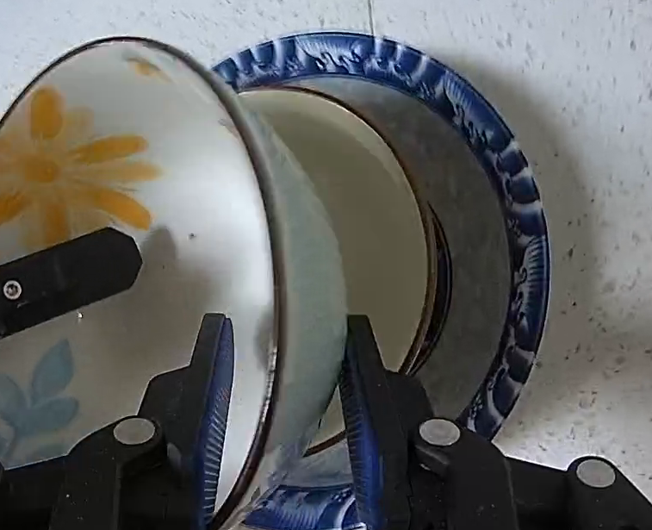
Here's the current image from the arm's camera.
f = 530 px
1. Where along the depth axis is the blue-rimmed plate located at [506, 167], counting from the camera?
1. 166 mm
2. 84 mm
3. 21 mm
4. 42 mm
1. 166 mm
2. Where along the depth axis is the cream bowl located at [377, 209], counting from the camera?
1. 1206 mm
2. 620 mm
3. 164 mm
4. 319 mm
3. 164 mm
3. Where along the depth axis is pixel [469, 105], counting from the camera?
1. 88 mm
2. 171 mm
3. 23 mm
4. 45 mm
2. 171 mm
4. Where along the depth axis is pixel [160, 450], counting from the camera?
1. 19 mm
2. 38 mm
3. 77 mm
3. 77 mm
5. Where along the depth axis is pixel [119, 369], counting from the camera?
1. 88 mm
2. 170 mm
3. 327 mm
2. 170 mm
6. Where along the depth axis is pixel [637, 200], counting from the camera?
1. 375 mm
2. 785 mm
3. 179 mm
3. 179 mm
